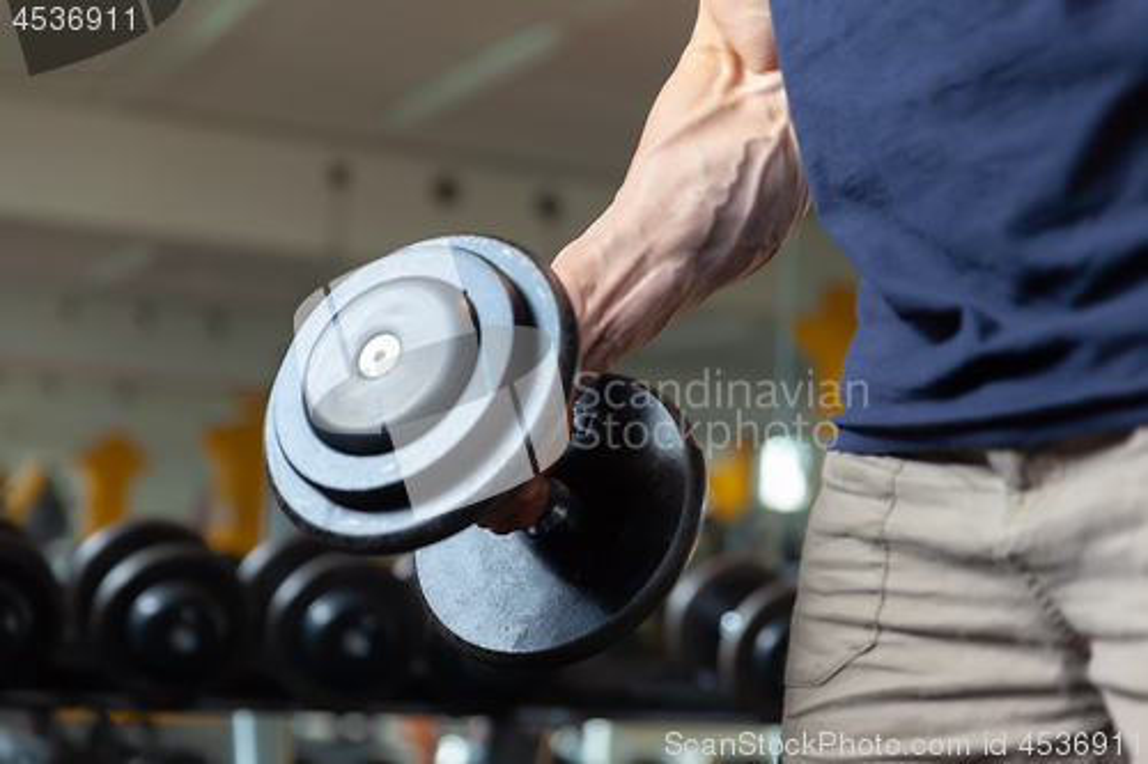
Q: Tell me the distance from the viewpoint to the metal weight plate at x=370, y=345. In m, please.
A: 1.33
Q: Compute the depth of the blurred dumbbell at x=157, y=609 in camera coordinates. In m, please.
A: 2.72
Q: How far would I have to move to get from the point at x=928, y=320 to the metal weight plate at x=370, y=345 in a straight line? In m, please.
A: 0.35
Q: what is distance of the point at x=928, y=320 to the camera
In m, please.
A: 1.31
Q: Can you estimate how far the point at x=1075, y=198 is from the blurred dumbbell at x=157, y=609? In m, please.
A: 1.72
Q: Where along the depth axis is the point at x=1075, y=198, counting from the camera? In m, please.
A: 1.26
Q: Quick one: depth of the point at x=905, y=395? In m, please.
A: 1.32
